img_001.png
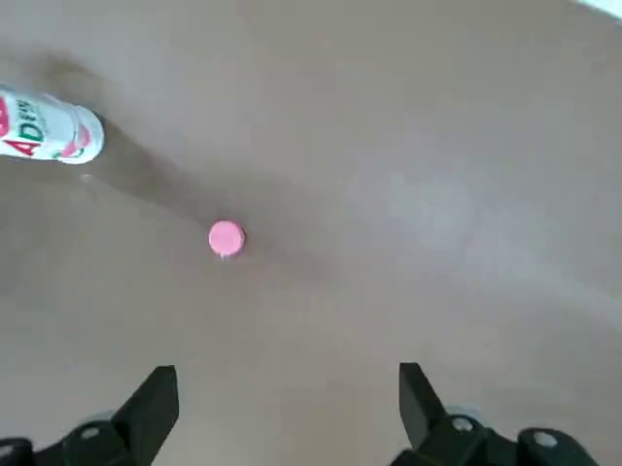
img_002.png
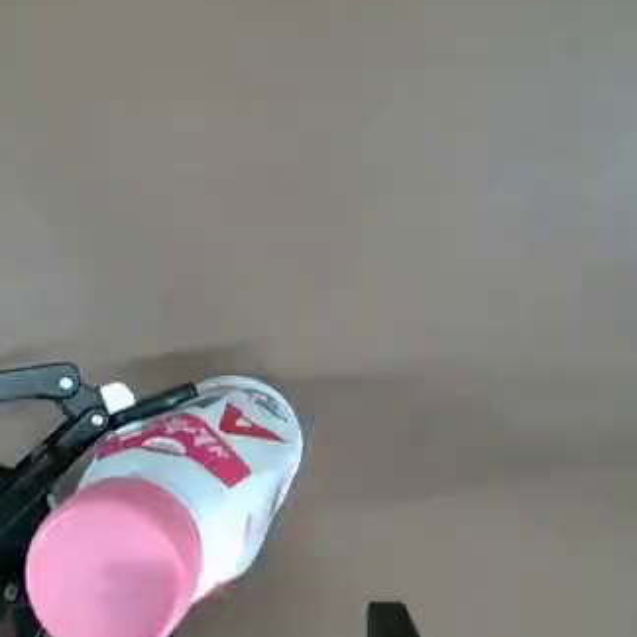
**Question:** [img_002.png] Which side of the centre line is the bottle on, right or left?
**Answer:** Left.

